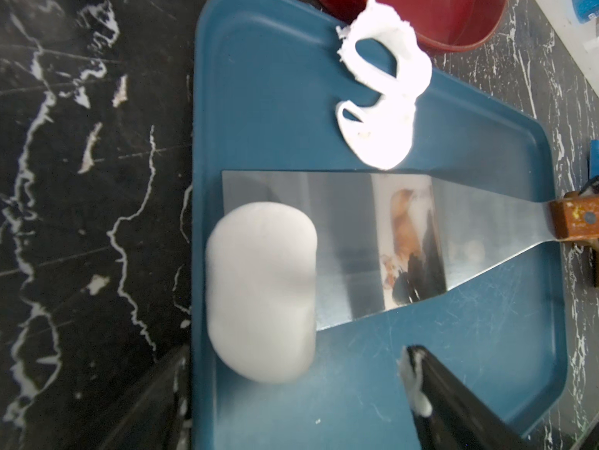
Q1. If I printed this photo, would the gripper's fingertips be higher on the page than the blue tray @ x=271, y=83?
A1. no

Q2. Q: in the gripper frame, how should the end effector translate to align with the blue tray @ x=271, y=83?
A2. left: 1.5 centimeters / up: 8.4 centimeters

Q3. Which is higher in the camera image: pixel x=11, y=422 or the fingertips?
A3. the fingertips

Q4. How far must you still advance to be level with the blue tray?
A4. 8.2 centimeters

